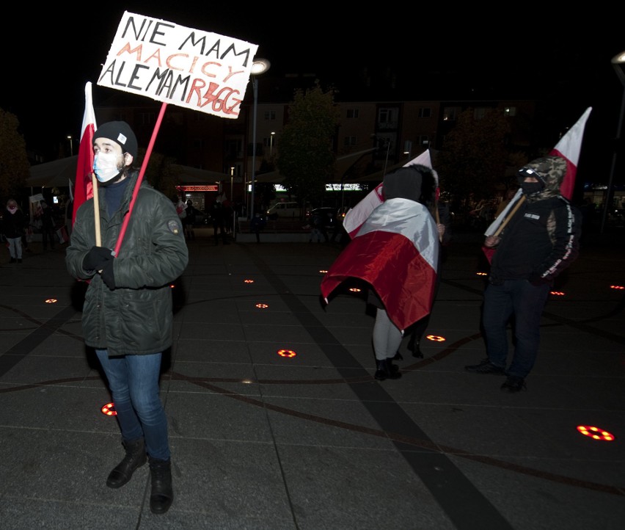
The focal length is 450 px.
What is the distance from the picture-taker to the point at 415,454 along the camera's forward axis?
3121 millimetres

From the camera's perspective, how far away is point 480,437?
3.39 m

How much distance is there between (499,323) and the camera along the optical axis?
439 cm

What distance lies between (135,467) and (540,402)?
11.1 feet

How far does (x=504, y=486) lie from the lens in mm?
2807

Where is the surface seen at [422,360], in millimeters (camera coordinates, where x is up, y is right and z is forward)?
(-1072, 1237, 5051)

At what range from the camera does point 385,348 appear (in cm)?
435

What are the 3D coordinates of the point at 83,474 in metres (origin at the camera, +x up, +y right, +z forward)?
(-1.30, -1.43, 2.79)

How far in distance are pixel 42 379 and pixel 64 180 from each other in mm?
13035

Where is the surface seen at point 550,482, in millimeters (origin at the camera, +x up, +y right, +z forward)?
(-1387, 1518, 2855)

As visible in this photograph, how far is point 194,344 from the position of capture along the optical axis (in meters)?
5.27

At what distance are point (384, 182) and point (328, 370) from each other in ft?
6.53

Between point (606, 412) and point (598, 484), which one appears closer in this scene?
point (598, 484)

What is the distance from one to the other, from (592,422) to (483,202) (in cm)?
2572

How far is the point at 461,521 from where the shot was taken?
2.49m

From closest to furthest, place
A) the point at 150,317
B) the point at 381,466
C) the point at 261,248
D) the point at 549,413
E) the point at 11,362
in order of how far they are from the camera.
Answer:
the point at 150,317 < the point at 381,466 < the point at 549,413 < the point at 11,362 < the point at 261,248

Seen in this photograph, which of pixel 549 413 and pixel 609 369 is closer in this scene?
pixel 549 413

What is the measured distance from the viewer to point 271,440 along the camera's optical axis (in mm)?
3254

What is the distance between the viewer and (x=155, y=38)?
9.52 feet

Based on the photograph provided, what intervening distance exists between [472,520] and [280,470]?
1.18 metres

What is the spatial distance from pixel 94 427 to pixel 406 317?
2674 mm

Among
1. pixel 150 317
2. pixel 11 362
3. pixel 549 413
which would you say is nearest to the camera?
pixel 150 317

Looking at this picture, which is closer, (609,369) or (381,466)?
(381,466)
